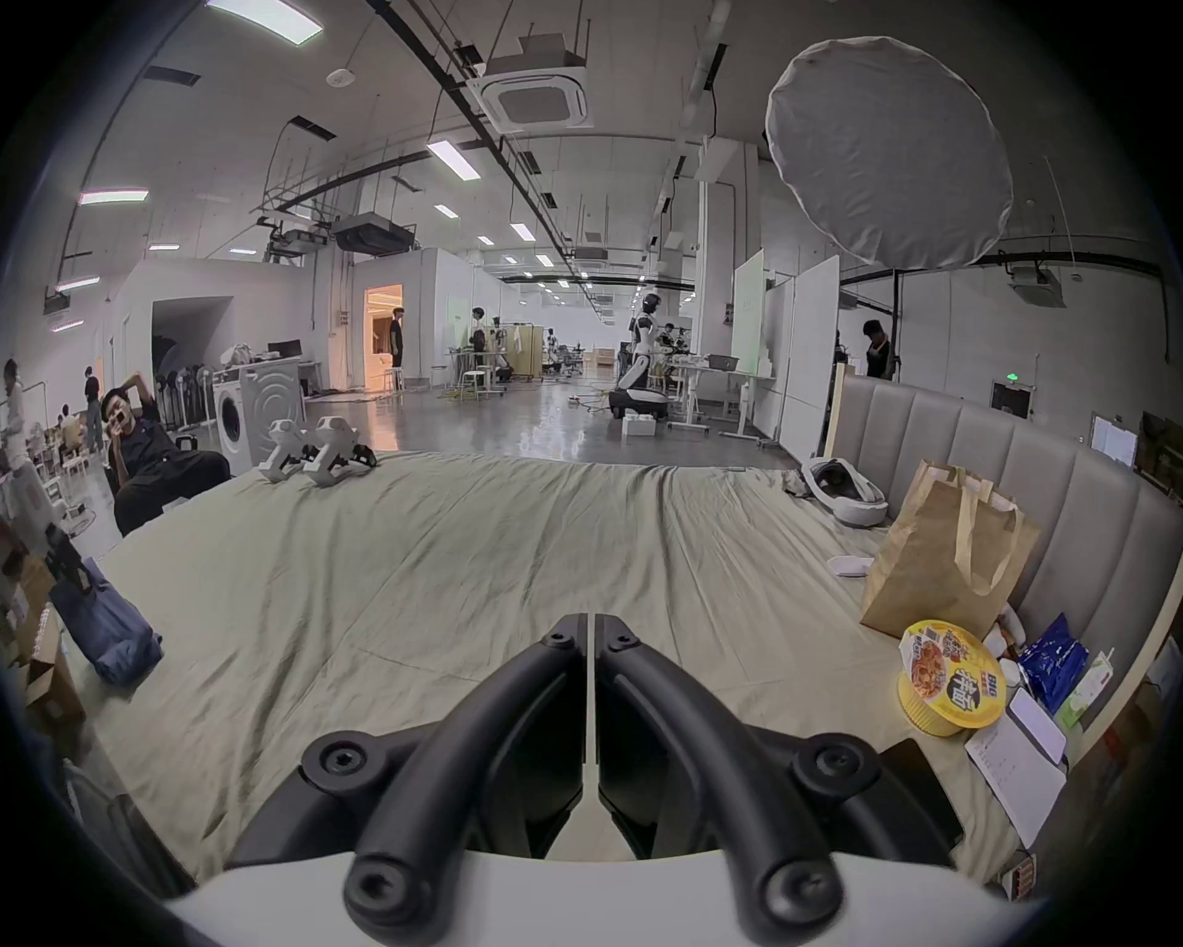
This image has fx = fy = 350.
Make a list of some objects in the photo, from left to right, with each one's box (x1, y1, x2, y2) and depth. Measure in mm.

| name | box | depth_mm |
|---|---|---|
| white robotic gripper device | [258, 419, 316, 483] | 848 |
| white humanoid robot | [609, 293, 668, 419] | 4103 |
| white VR headset | [801, 458, 888, 528] | 683 |

